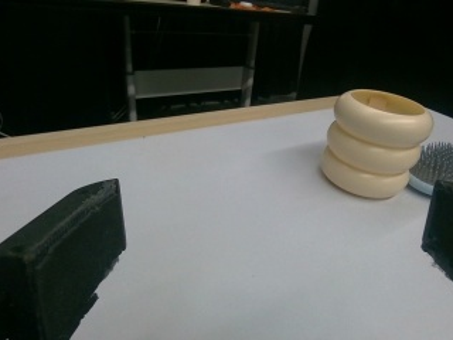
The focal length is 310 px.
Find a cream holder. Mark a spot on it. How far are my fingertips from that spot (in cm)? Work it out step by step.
Where the fingertips would meet: at (272, 190), depth ~ 11.4 cm
Cream holder: at (378, 131), depth ~ 30.0 cm
Forward = object depth - fingertip depth = 30.0 - 11.4 = 18.6 cm
Right of the fingertips ~ 12.0 cm
Down from the fingertips ~ -4.6 cm
Straight-line distance = sqrt(forward**2 + right**2 + down**2) = sqrt(18.6**2 + 12.0**2 + (-4.6)**2) = 22.6 cm
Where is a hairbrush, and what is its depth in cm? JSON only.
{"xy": [449, 163], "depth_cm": 37.9}
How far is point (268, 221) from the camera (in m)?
0.296
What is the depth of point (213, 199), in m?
0.315
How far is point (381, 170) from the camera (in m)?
0.319
